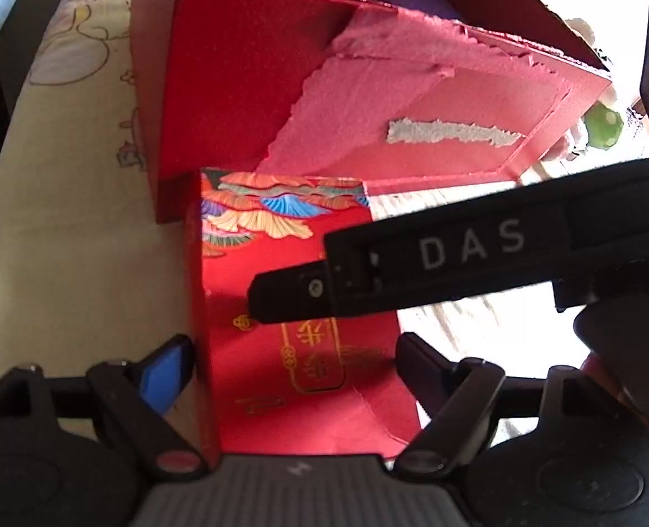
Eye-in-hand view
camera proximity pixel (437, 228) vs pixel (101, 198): Pixel (437, 228)
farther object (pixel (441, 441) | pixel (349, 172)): Pixel (349, 172)
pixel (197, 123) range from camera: 14.6 centimeters
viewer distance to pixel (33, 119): 19.8 centimeters
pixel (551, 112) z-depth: 23.2 centimeters
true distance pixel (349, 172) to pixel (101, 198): 13.2 centimeters
